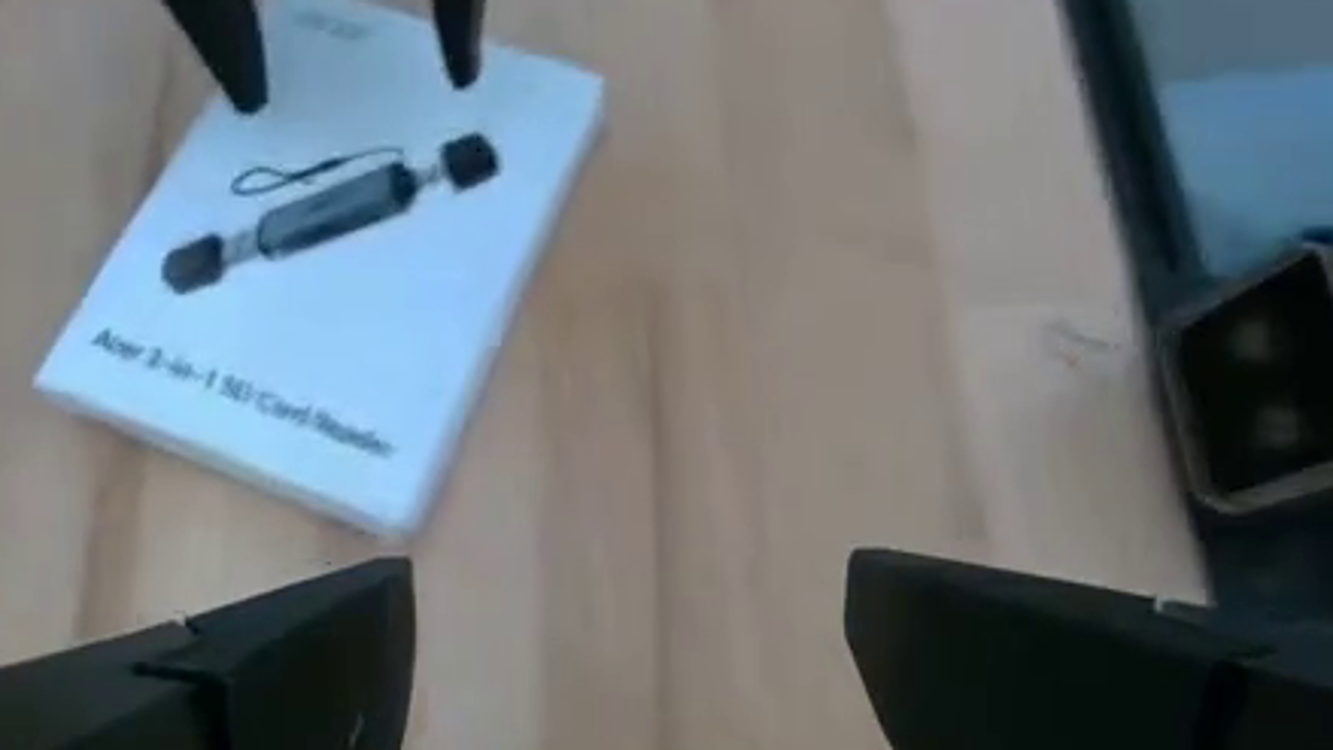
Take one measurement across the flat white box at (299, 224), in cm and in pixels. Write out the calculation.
Physical size ≈ 8.4 cm
Edges: (169, 166), (510, 318)
Apparent size = √((510 - 169)² + (318 - 166)²) = 373 px
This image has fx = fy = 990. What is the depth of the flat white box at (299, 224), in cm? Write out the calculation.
Distance from the camera = focal length · physical size / apparent size = 990 · 8.4 / 373 = 22.3 cm
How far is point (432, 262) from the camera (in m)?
0.210
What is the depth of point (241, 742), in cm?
6.5
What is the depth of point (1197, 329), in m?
0.202
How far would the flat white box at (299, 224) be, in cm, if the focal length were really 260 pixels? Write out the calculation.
Distance from the camera = focal length · physical size / apparent size = 260 · 8.4 / 373 = 5.9 cm
